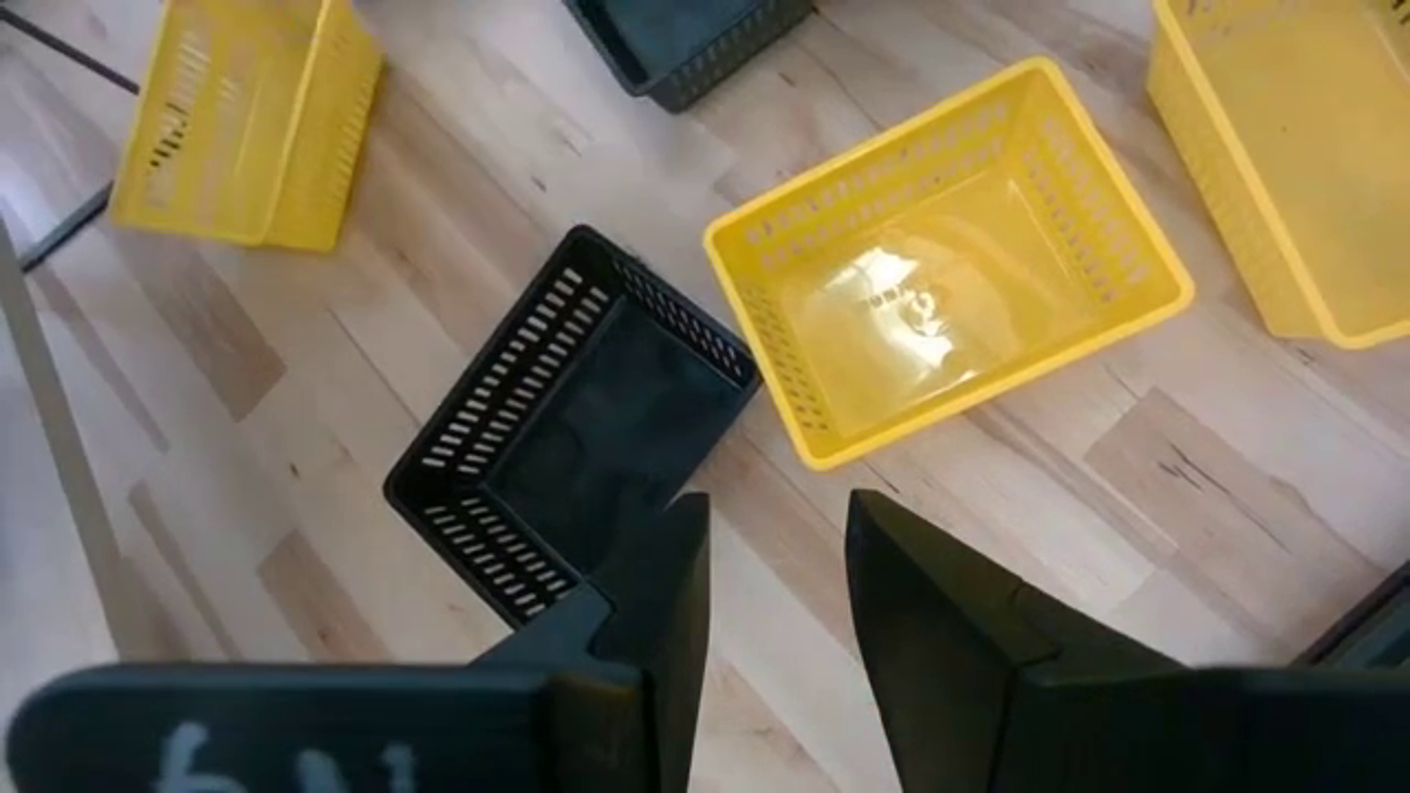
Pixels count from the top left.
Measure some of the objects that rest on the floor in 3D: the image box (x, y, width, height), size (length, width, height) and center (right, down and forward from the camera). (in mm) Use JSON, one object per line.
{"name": "yellow plastic basket", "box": [705, 59, 489, 410], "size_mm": [154, 117, 52], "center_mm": [94, -50, 306]}

